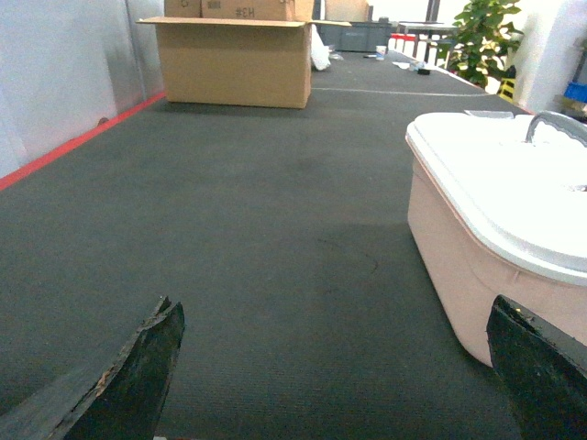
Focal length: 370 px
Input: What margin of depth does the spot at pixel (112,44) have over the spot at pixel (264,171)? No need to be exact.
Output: 31 centimetres.
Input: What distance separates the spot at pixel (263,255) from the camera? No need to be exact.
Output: 49 centimetres.
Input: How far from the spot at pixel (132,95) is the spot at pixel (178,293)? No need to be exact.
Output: 99 centimetres.
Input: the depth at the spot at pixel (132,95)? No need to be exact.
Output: 117 centimetres.
